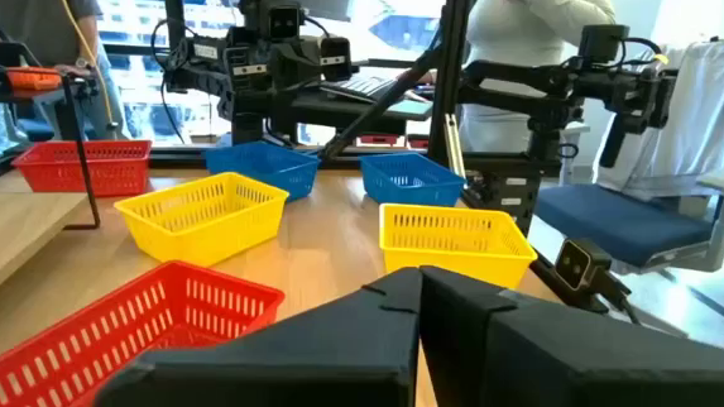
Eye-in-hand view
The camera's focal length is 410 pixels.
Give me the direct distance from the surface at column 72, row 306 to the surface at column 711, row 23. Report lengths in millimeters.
2884 mm

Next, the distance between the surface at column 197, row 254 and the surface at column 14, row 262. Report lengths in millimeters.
I get 147 mm.

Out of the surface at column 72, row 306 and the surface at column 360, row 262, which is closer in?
It's the surface at column 72, row 306.

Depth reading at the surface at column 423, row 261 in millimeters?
The depth is 392 mm.

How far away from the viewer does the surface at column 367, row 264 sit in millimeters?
Estimated at 480 mm.

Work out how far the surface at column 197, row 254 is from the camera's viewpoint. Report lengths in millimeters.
Around 436 mm.

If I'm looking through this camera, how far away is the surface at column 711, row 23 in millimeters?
Its depth is about 2065 mm.

